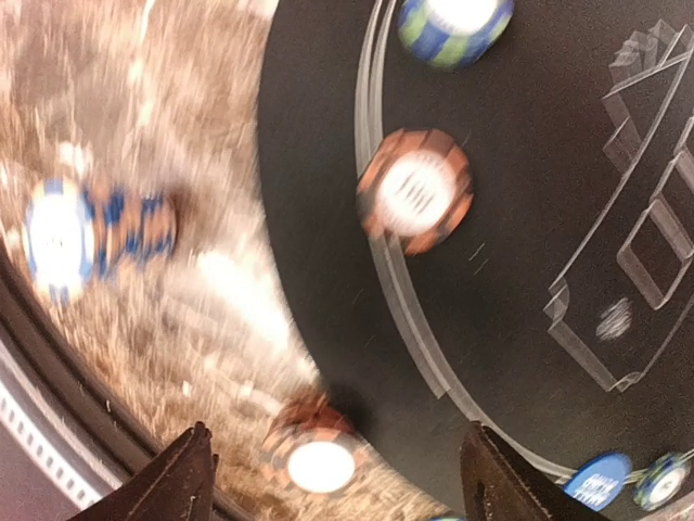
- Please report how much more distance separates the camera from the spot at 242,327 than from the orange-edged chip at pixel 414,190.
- 1.1 inches.
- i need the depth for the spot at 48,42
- 5.9 inches.
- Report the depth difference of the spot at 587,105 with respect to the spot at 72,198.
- 1.4 inches.
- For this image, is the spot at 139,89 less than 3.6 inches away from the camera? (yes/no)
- No.
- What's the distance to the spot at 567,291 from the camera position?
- 5.7 inches.
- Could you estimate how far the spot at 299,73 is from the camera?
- 5.6 inches.
